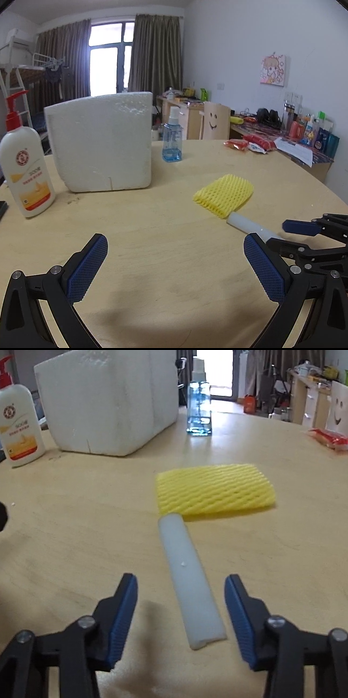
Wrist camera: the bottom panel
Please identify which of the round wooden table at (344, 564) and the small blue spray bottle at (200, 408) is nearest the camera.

the round wooden table

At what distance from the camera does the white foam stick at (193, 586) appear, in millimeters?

132 mm

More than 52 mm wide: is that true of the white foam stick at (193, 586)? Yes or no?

no

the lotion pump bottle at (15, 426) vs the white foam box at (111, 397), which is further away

the lotion pump bottle

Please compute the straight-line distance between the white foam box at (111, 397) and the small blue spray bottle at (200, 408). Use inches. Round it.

5 in

